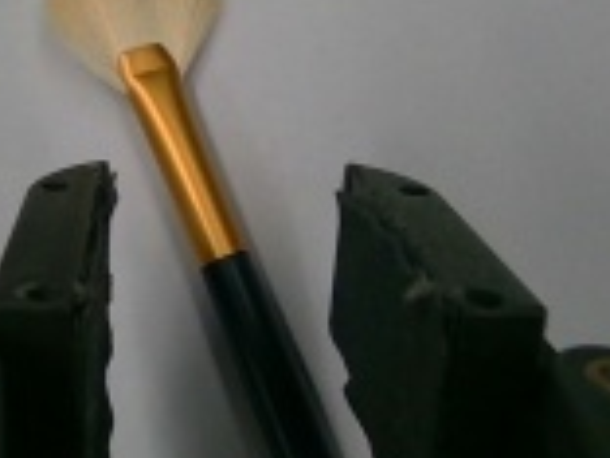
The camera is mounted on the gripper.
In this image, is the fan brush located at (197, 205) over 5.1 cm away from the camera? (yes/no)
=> Yes.
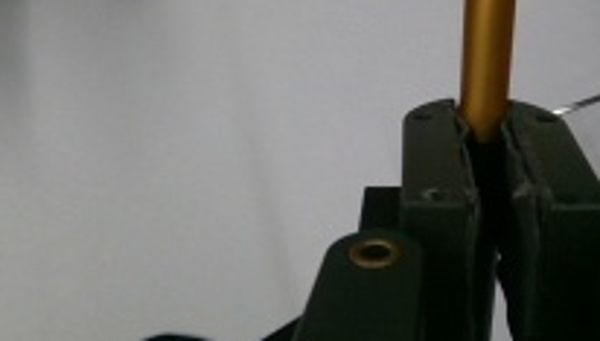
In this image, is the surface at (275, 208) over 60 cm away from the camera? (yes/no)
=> No.
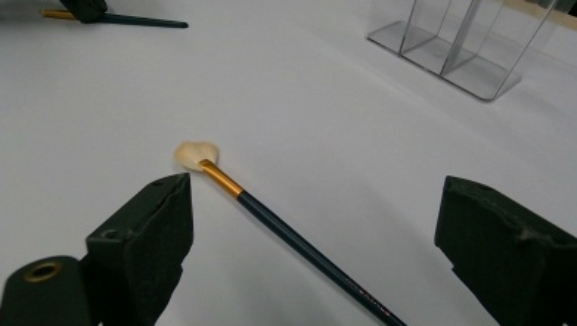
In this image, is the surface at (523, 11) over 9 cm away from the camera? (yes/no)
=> Yes.
